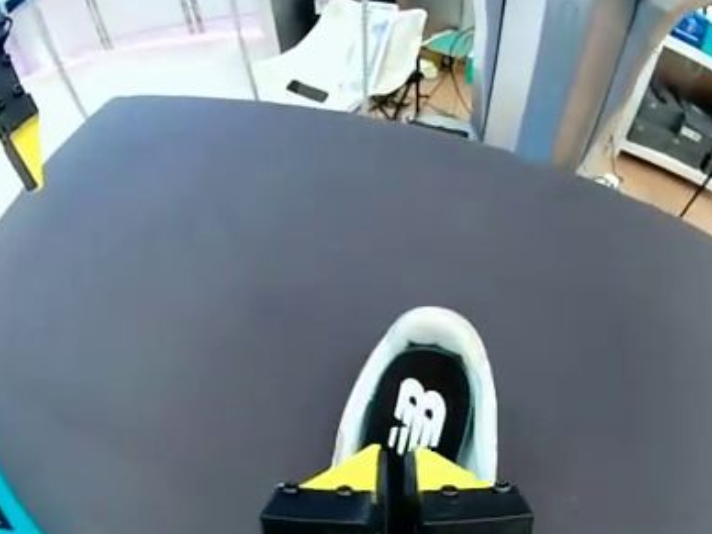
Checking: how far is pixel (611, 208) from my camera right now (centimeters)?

38.5 cm

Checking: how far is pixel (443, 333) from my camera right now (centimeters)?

20.0 cm

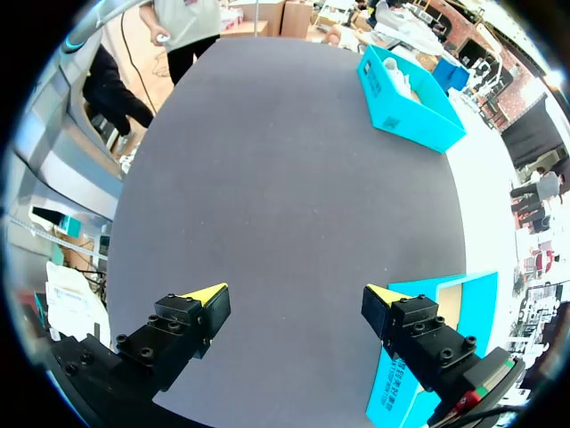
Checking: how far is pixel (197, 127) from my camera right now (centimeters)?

38.0 cm

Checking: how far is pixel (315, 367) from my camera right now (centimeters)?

28.1 cm

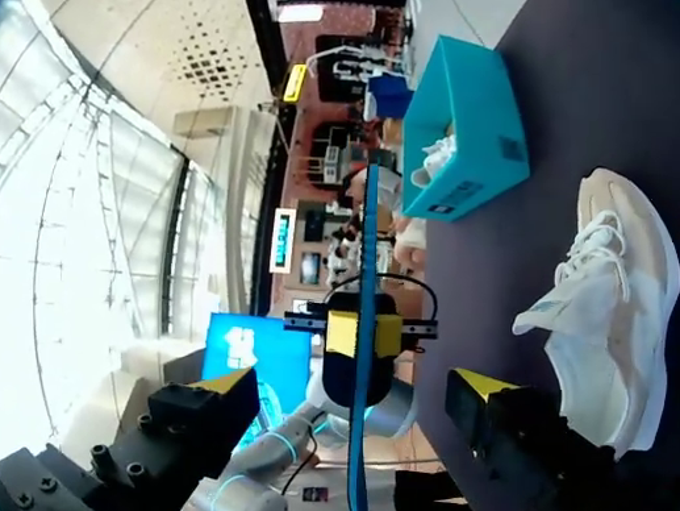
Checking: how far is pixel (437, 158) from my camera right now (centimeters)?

53.9 cm

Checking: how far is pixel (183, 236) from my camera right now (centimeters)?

583.9 cm

